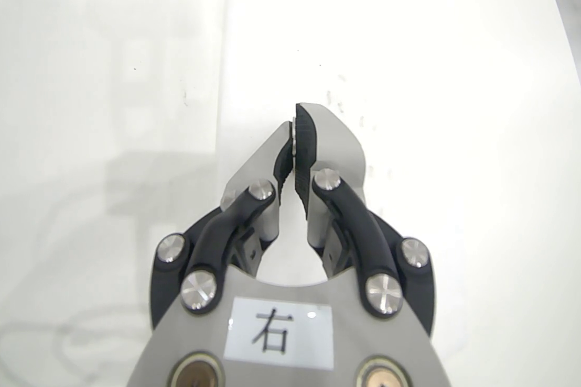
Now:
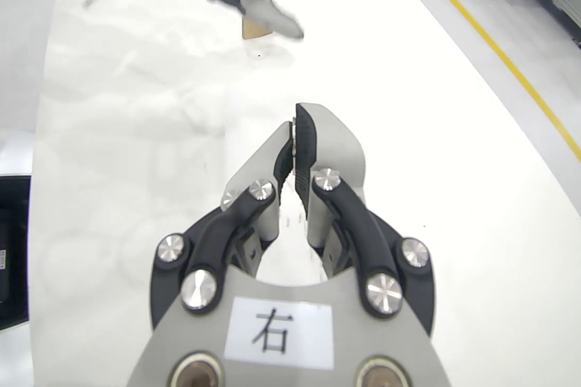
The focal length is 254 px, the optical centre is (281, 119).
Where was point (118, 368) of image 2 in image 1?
[68, 363]
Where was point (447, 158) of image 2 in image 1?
[513, 123]
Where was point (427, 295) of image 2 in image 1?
on the gripper
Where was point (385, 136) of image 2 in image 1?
[450, 83]
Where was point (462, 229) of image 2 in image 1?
[508, 213]
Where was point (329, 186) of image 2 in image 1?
moved
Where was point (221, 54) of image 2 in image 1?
out of view
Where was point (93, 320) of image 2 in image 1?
[27, 304]
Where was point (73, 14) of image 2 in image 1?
out of view
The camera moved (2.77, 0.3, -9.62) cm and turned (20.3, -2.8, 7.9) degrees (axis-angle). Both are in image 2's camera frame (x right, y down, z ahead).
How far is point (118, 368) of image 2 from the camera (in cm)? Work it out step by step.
Match in image 1: (68, 363)
Lens distortion: too large to triangulate
Depth ≈ 16.6 cm
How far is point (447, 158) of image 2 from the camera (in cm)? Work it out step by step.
Match in image 1: (513, 123)
Lens distortion: too large to triangulate
Depth ≈ 29.8 cm
